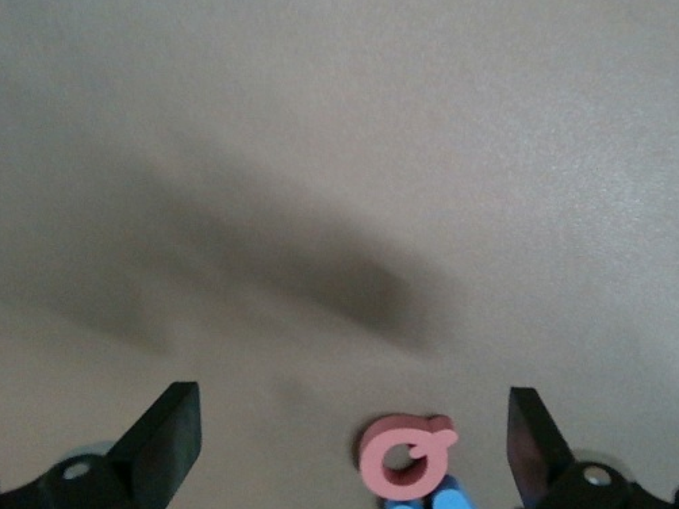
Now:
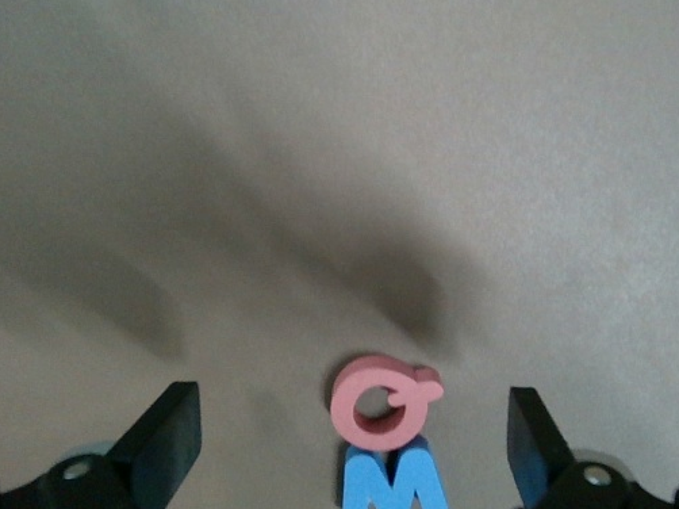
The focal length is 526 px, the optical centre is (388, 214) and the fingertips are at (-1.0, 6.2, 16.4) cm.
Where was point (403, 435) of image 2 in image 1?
[431, 481]
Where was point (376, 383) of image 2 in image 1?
[396, 442]
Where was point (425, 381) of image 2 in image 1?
[439, 430]
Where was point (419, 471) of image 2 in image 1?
out of view
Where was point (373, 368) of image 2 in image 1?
[392, 429]
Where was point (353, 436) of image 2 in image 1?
[387, 491]
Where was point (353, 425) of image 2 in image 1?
[385, 482]
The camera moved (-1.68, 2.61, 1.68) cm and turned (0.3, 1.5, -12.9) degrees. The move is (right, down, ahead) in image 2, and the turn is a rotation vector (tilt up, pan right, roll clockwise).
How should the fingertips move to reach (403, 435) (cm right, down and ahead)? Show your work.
In image 1: (431, 481)
Lens distortion: small
Without the rotation = (431, 481) rotated by (-0.3, -1.5, 12.9) degrees = (356, 486)
Disparity in y = 486 − 435 = 51 px
Pixels from centre = 486 − 214 = 272 px
Depth = (focal length × move down − pixels from centre × move ahead) / disparity = (526 × 2.61 − 272 × 1.68) / 51 = (1372.86 − 456.96) / 51 = 915.9 / 51 = 18.0 cm
Right of the camera = (x − centre x) × depth / focal length = (403 − 388) × 18.0 / 526 = 0.5 cm
Down from the camera = (y − centre y) × depth / focal length = (435 − 214) × 18.0 / 526 = 7.6 cm
Offset = (right, down, depth) − fingertips = (0.5, 7.6, 18.0) − (-1.0, 6.2, 16.4) = (1.5, 1.4, 1.6) cm
Between the fingers? maybe
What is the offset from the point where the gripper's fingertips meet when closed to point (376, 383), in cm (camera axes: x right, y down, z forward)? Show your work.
In image 1: (396, 442)
Lens distortion: small
Without the rotation = (396, 442) rotated by (-0.3, -1.5, 12.9) degrees = (331, 440)
Disparity in y = 440 − 383 = 57 px
Pixels from centre = 440 − 214 = 226 px
Depth = (focal length × move down − pixels from centre × move ahead) / disparity = (526 × 2.61 − 226 × 1.68) / 57 = (1372.86 − 379.68) / 57 = 993.18 / 57 = 17.4 cm
Right of the camera = (x − centre x) × depth / focal length = (376 − 388) × 17.4 / 526 = -0.4 cm
Down from the camera = (y − centre y) × depth / focal length = (383 − 214) × 17.4 / 526 = 5.6 cm
Offset = (right, down, depth) − fingertips = (-0.4, 5.6, 17.4) − (-1.0, 6.2, 16.4) = (0.6, -0.6, 1.0) cm
Between the fingers? maybe
